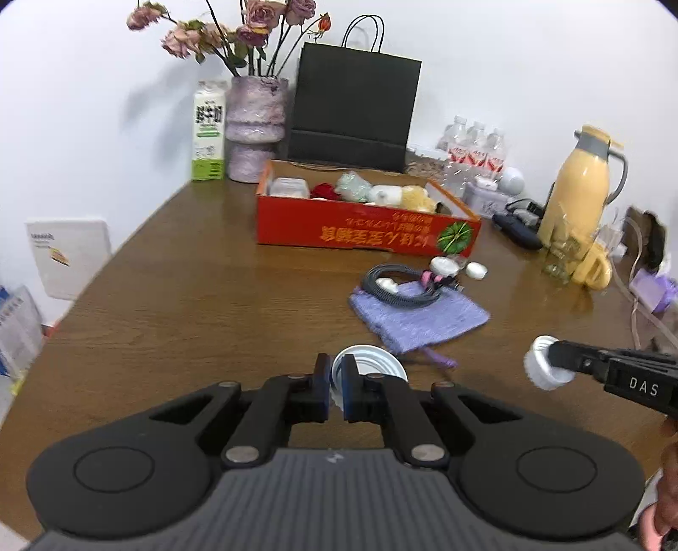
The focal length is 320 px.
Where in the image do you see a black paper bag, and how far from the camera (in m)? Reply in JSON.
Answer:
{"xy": [352, 109], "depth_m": 0.591}

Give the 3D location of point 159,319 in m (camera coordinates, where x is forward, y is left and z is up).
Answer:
(0.275, 0.174, -0.035)

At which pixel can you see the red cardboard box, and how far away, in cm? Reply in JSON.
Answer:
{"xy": [364, 230], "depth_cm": 42.3}

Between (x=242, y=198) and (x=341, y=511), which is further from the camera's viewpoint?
(x=242, y=198)

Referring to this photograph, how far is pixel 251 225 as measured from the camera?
47.1 cm

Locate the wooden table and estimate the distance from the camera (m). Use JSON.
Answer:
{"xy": [191, 297], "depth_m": 0.311}

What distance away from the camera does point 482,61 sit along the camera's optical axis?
60.5 cm

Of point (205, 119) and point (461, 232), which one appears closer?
point (461, 232)

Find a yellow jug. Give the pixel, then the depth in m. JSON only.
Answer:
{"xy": [584, 182], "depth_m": 0.501}

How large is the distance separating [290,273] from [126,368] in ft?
0.71

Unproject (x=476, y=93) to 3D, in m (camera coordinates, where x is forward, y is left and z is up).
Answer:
(0.659, -0.367, 0.501)

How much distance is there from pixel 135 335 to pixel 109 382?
0.06m

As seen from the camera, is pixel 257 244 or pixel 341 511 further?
pixel 257 244

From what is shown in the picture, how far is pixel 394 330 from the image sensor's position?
299mm

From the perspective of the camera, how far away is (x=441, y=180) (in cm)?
73.8

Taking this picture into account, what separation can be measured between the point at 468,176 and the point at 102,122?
3.336ft

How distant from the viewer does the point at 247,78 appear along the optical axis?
1.709ft

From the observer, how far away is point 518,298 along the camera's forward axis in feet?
1.32

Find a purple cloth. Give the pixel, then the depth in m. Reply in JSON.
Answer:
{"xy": [419, 315], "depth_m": 0.327}

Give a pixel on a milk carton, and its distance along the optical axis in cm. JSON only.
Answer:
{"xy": [208, 132], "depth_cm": 59.8}

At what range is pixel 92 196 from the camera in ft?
2.38

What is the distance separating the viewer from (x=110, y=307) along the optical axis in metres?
0.27

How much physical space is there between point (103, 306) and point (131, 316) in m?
0.04
